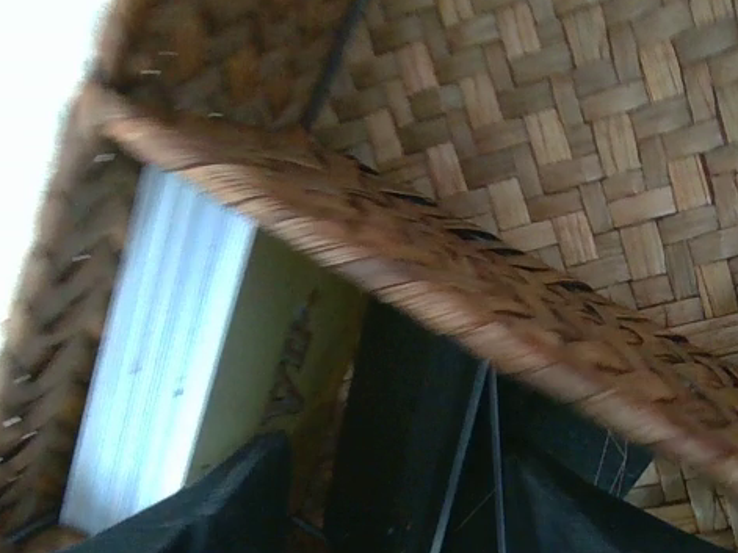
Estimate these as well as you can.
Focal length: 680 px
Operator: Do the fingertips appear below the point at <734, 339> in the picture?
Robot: Yes.
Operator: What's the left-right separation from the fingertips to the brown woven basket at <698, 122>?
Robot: 6.6 centimeters right.
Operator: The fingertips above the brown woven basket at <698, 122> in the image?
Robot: No.
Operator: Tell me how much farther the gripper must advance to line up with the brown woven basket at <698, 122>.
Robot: About 4.7 centimeters.
